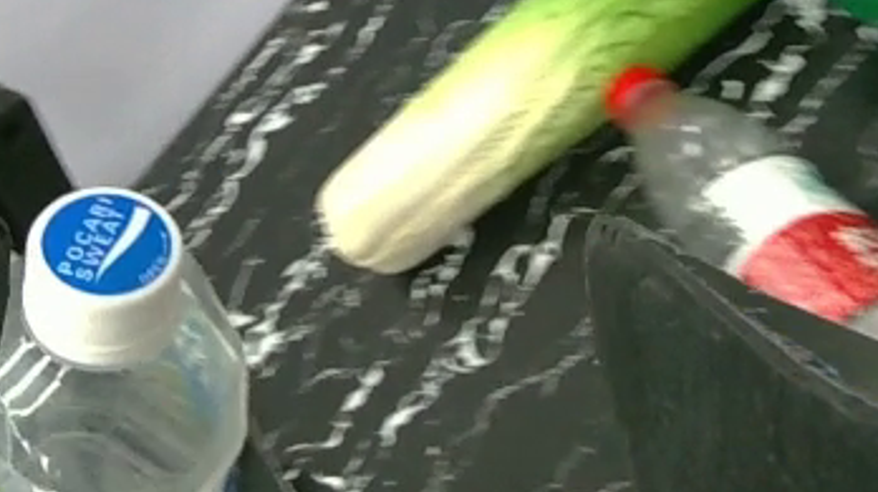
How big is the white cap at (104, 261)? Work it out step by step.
Real size ≈ 3.3 cm
Edges: (104, 190), (104, 367)
Apparent size = 367 − 190 = 177 px
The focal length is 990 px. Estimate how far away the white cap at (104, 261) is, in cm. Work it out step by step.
Depth = focal length × real size ÷ apparent size = 990 × 3.3 ÷ 177 = 18.5 cm
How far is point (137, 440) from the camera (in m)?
0.198
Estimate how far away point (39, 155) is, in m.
0.275
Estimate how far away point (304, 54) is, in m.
0.783
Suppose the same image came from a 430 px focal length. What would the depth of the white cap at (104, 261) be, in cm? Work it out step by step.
Depth = focal length × real size ÷ apparent size = 430 × 3.3 ÷ 177 = 8.0 cm
